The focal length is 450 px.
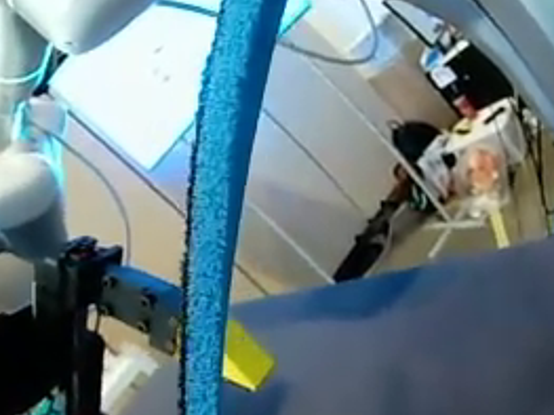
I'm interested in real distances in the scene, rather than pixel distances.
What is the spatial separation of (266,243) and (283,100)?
2.823 feet

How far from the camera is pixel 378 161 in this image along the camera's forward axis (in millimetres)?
2794

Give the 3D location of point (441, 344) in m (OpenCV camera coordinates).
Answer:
(0.130, 0.099, 0.318)

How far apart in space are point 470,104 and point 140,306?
7.935 feet

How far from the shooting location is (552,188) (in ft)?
5.379

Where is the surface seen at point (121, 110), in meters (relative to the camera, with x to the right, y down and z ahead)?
(-0.668, -0.450, 1.864)

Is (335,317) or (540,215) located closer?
(335,317)

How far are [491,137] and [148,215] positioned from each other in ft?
5.629

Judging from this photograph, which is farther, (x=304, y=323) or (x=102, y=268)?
(x=304, y=323)

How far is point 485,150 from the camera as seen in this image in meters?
1.978

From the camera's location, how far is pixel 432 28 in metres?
2.281

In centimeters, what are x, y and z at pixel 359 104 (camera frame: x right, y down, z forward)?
(52.8, -66.5, 276.3)

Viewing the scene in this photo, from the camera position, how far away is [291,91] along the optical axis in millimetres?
2604

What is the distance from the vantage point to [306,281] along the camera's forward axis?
239.0cm

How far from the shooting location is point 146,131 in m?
1.889

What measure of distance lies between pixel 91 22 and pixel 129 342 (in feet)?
5.981

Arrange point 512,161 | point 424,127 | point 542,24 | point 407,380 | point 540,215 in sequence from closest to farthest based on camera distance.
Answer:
point 407,380 < point 542,24 < point 540,215 < point 512,161 < point 424,127

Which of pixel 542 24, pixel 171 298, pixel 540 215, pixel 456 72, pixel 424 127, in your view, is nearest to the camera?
pixel 171 298

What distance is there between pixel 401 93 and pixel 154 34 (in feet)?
5.344

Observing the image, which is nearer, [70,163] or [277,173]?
[70,163]

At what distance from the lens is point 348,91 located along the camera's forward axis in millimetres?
2765

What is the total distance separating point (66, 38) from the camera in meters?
0.344

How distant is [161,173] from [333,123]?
111.8cm
